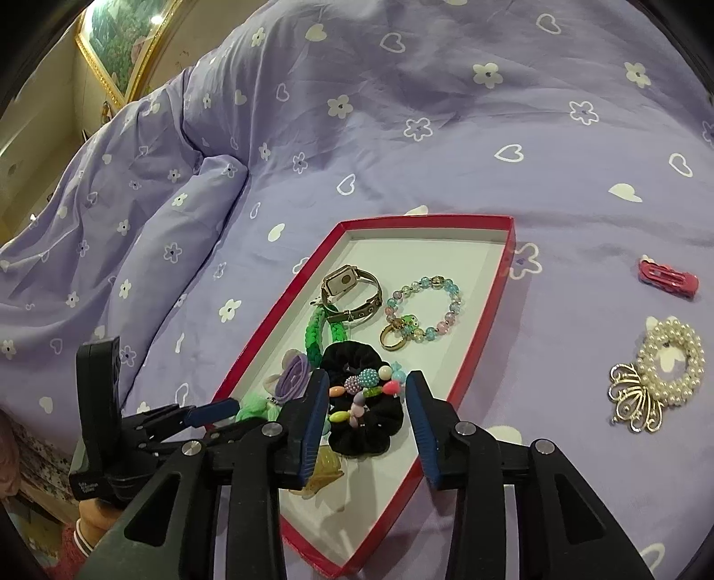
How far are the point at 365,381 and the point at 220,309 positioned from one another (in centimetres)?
31.4

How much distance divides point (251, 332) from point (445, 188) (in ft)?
0.950

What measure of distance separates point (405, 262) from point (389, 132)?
23.3 cm

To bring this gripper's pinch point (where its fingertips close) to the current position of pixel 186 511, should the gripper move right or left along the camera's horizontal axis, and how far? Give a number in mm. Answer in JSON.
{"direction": "left", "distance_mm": 44}

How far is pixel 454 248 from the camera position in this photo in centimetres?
24.6

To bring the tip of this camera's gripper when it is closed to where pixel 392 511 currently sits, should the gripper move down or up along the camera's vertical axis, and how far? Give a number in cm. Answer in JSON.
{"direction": "down", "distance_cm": 7.5}

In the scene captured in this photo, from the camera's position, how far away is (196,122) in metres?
0.522

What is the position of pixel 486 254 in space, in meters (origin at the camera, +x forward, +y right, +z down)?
(0.223, 0.109, -0.046)

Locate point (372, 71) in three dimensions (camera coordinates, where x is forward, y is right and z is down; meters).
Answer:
(0.304, 0.015, -0.356)

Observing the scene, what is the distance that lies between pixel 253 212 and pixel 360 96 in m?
0.323

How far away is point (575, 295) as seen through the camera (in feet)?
0.509

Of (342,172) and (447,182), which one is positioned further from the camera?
(342,172)

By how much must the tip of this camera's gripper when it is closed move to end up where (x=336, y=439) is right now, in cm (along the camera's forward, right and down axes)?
(4.3, -1.9, 5.5)

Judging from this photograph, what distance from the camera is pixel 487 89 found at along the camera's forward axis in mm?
258

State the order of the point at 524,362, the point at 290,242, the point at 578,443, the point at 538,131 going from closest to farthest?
the point at 578,443, the point at 524,362, the point at 538,131, the point at 290,242

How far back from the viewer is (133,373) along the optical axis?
0.414 m

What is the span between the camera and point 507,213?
228mm

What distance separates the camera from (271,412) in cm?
21.8

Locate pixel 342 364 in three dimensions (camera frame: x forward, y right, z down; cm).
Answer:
(20.4, -1.5, 4.4)

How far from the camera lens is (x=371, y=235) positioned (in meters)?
0.320

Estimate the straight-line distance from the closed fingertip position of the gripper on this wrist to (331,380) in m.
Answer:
0.078

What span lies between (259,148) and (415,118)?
37.7cm

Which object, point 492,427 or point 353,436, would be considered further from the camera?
point 353,436

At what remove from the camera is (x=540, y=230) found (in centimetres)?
20.0

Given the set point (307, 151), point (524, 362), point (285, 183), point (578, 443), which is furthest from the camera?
point (285, 183)

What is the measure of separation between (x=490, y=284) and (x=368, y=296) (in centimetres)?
11.4

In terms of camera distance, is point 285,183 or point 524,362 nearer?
point 524,362
